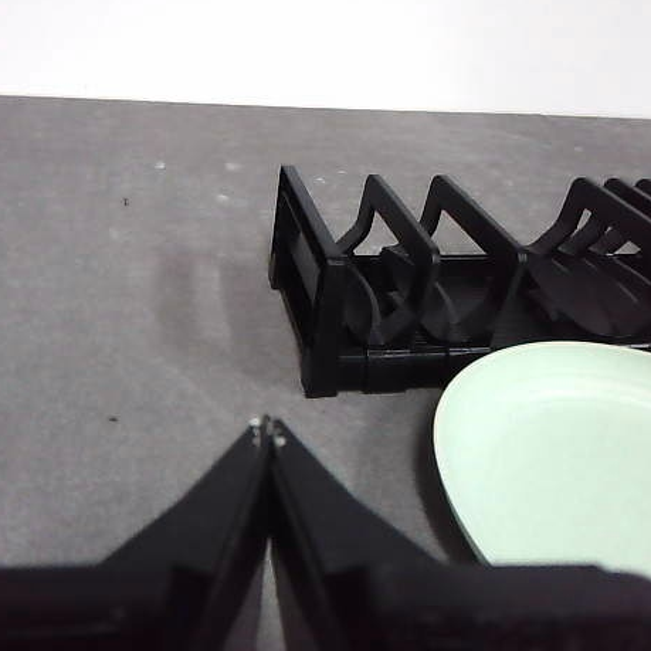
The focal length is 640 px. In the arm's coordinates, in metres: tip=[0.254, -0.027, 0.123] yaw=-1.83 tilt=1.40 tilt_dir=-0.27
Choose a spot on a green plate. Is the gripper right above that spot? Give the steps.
Green plate: at (589, 465)
Spot straight below the gripper: below the picture
Offset right in the picture ~ 0.161 m
Offset up in the picture ~ 0.123 m
Picture right, in the arm's axes = (cos(yaw), sin(yaw)) = (cos(-1.83), sin(-1.83)) = (-0.256, -0.967)
Picture up, in the arm's axes = (-sin(yaw), cos(yaw)) = (0.967, -0.256)
Move = offset right * picture right + offset up * picture up = 0.161 * (-0.256, -0.967) + 0.123 * (0.967, -0.256) = (0.078, -0.187) m
Goal = tip + move = (0.254, -0.027) + (0.078, -0.187) = (0.332, -0.214) m
Distance to move = sqrt(0.078**2 + (-0.187)**2) = 0.203 m
Lined up (within 0.02 m)? 0.203 >= 0.02, so no
